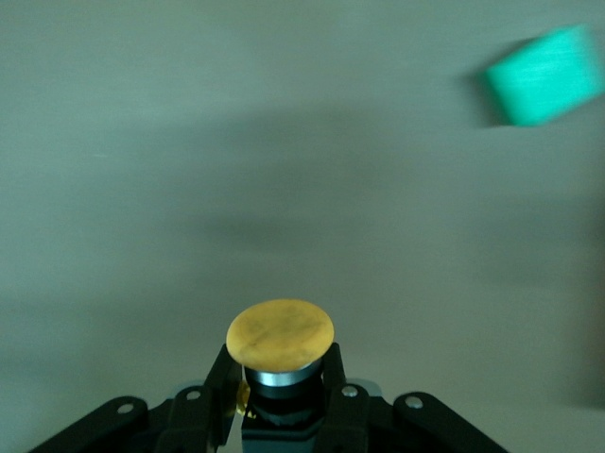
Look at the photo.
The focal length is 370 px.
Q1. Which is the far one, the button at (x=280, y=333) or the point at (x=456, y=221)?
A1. The point at (x=456, y=221)

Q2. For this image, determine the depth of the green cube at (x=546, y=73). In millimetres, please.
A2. 246 millimetres

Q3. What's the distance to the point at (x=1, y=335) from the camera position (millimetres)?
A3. 516 millimetres

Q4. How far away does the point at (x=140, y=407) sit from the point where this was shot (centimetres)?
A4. 11 centimetres

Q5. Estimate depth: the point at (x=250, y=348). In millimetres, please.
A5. 128 millimetres

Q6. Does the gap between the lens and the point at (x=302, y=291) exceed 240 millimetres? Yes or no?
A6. Yes

